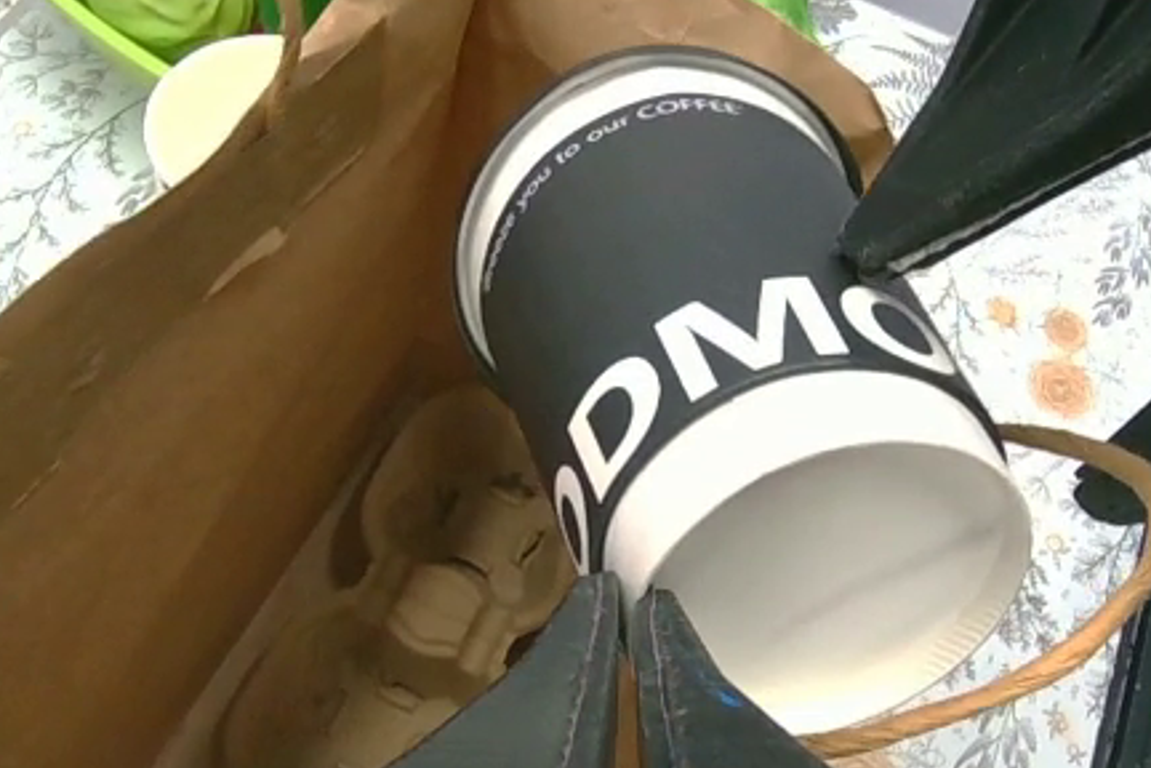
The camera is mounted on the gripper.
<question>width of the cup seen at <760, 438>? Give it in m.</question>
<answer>0.062 m</answer>
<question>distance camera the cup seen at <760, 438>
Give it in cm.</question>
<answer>13.3 cm</answer>
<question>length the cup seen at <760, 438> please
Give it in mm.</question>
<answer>123 mm</answer>
